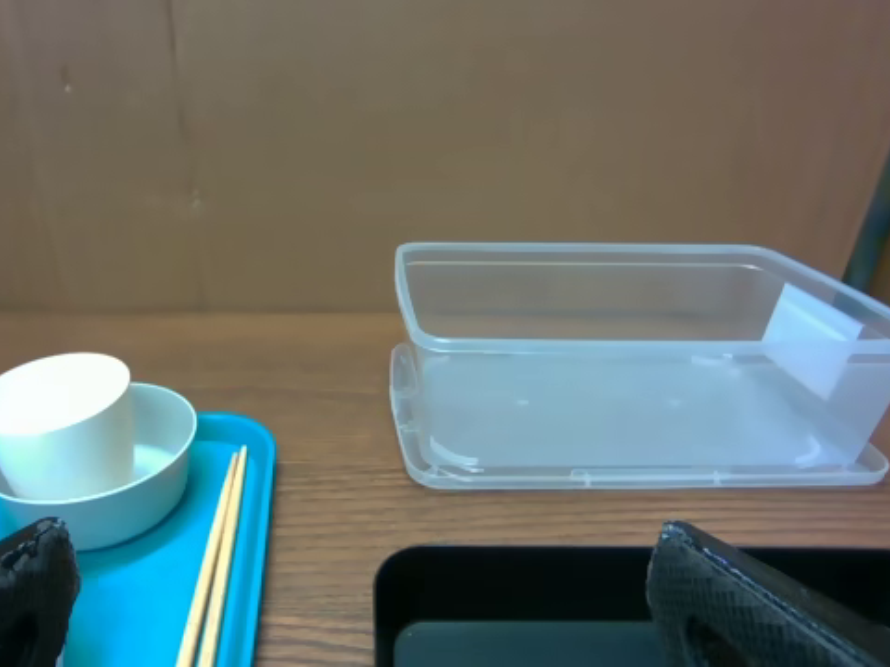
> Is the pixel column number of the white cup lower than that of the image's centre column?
yes
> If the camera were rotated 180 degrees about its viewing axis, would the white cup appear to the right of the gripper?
yes
